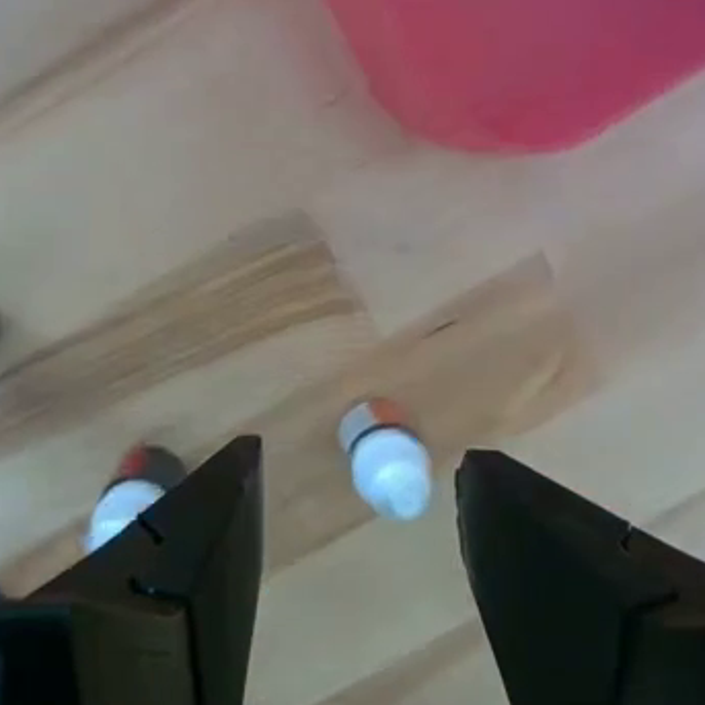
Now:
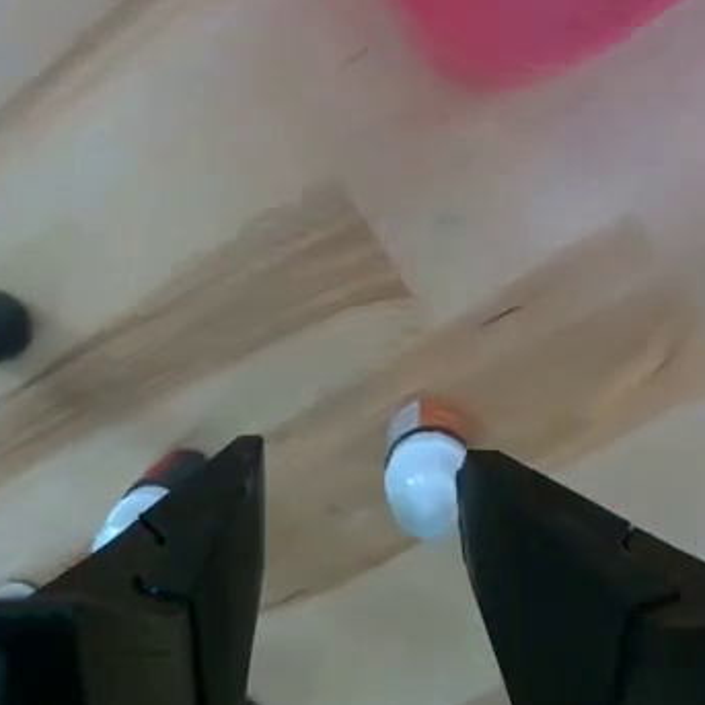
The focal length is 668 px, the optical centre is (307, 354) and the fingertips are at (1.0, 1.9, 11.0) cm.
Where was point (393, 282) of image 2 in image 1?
[344, 300]
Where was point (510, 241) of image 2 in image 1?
[447, 269]
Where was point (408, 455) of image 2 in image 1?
[371, 450]
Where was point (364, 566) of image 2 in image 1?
[311, 548]
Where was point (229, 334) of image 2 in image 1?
[195, 340]
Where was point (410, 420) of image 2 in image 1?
[364, 418]
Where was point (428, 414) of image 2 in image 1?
[379, 413]
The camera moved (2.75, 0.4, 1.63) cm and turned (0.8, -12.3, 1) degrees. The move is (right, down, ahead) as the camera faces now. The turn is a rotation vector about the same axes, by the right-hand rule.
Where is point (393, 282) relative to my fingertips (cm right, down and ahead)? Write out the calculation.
Match in image 1: (344, 300)
Lens distortion: small
Corrected for the turn = (344, 300) rotated by (-0.8, 12.3, -1) degrees = (491, 306)
Disparity in x = 491 − 393 = 98 px
Pixels from centre = 491 − 307 = 184 px
Depth = (focal length × move right − pixels from centre × move ahead) / disparity = (668 × 2.75 − 184 × 1.63) / 98 = (1837 − 299.92) / 98 = 1537.08 / 98 = 15.7 cm
Right of the camera = (x − centre x) × depth / focal length = (393 − 307) × 15.7 / 668 = 2.0 cm
Down from the camera = (y − centre y) × depth / focal length = (282 − 354) × 15.7 / 668 = -1.7 cm
Offset = (right, down, depth) − fingertips = (2.0, -1.7, 15.7) − (1.0, 1.9, 11.0) = (1.0, -3.6, 4.7) cm
Between the fingers? no
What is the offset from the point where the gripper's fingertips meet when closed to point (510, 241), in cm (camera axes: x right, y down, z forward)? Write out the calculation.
Match in image 1: (447, 269)
Lens distortion: small
Corrected for the turn = (447, 269) rotated by (-0.8, 12.3, -1) degrees = (604, 269)
Disparity in x = 604 − 510 = 94 px
Pixels from centre = 604 − 307 = 297 px
Depth = (focal length × move right − pixels from centre × move ahead) / disparity = (668 × 2.75 − 297 × 1.63) / 94 = (1837 − 484.11) / 94 = 1352.89 / 94 = 14.4 cm
Right of the camera = (x − centre x) × depth / focal length = (510 − 307) × 14.4 / 668 = 4.4 cm
Down from the camera = (y − centre y) × depth / focal length = (241 − 354) × 14.4 / 668 = -2.4 cm
Offset = (right, down, depth) − fingertips = (4.4, -2.4, 14.4) − (1.0, 1.9, 11.0) = (3.4, -4.3, 3.4) cm
Between the fingers? no
